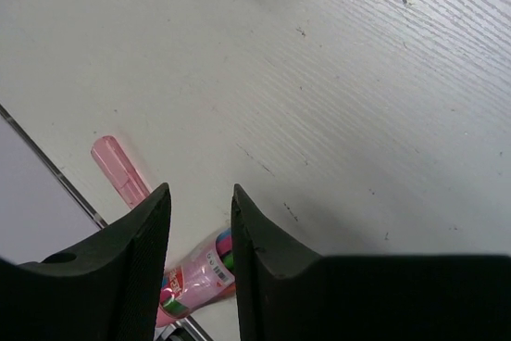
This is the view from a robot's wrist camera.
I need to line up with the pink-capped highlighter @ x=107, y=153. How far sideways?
left: 0.093 m
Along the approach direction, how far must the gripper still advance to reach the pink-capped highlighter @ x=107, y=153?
~0.125 m
